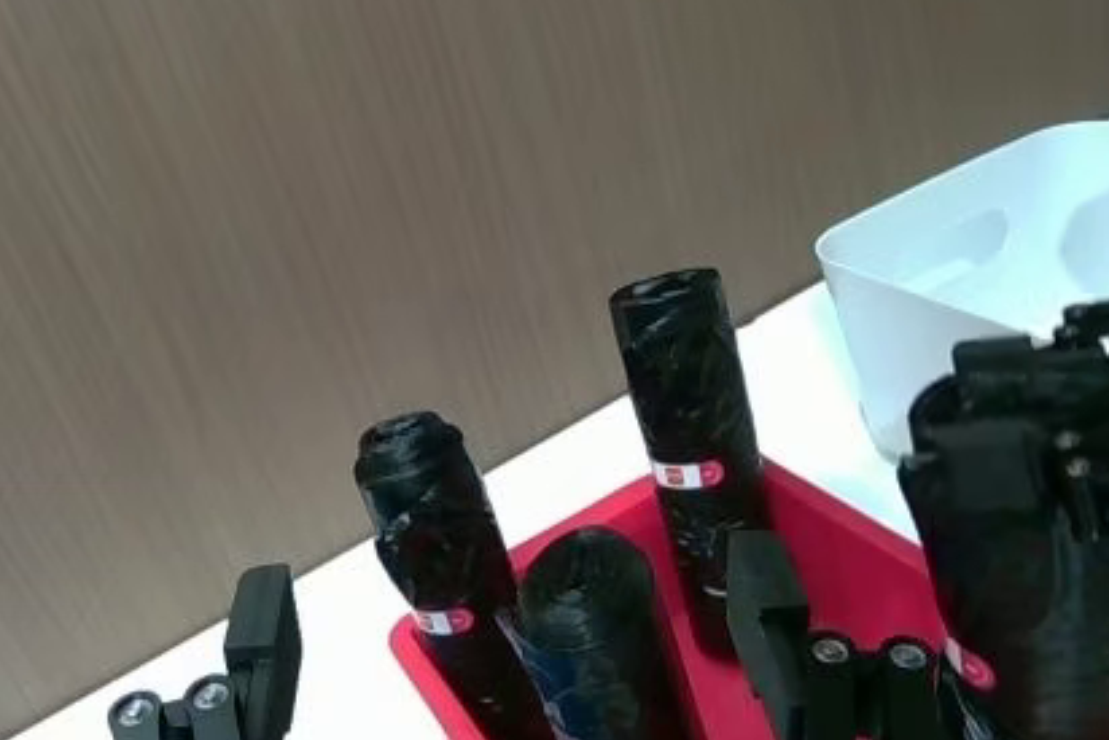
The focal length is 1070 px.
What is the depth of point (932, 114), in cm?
76.8
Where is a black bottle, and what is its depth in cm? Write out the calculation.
Position in the image: (668, 318)
Opposite edges: (654, 476), (756, 451)
Size in the image = √((756 - 654)² + (476 - 451)²) = 105 px
Real size ≈ 4.2 cm
Distance = focal length · real size / size in the image = 1070 · 4.2 / 105 = 42.8 cm
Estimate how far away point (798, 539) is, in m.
0.434
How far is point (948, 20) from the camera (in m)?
0.758
